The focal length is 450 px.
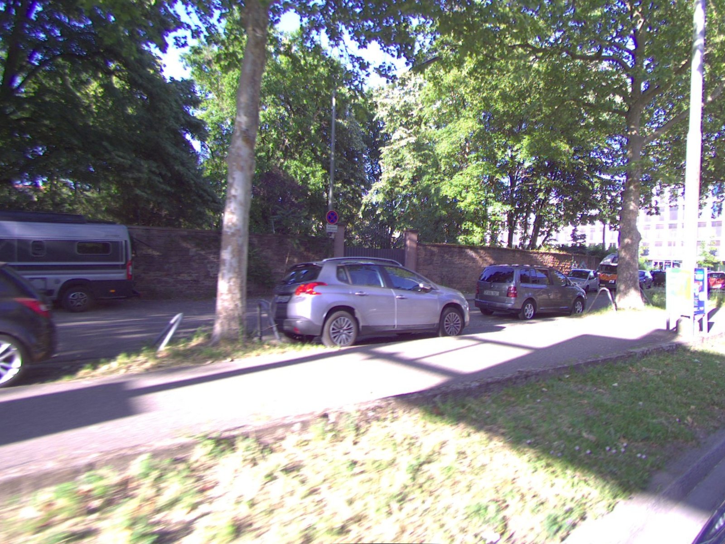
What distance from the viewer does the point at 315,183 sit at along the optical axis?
131ft

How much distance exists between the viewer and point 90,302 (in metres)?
13.5

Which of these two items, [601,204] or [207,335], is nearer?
[207,335]

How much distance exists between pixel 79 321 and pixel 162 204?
10.4 metres

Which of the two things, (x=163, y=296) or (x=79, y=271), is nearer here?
(x=79, y=271)

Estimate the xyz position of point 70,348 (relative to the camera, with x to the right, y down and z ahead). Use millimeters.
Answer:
(-4775, 1209, 7644)

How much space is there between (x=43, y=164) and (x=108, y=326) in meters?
12.0

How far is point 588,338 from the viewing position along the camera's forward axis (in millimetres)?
7586

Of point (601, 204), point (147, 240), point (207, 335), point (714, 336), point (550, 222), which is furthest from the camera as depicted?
point (550, 222)

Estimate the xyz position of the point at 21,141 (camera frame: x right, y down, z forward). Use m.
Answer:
(-11.63, -4.30, 16.00)

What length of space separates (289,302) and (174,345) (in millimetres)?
1805

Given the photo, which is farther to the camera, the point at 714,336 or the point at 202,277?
the point at 202,277

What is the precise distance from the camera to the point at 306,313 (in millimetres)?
7125

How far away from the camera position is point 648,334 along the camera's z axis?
7.99 m

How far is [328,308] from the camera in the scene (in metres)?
7.41

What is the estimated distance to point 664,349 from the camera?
6.57 m

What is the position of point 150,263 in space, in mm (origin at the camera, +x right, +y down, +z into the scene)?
(-7592, -302, 16617)

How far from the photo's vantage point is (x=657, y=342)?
6.73m

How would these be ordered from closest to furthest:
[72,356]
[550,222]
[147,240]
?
[72,356]
[147,240]
[550,222]

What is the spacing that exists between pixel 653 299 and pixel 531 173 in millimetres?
16975

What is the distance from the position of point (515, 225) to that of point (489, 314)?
71.6 feet

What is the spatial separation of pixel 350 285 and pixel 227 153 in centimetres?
275

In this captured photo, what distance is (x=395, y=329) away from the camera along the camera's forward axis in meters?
8.02
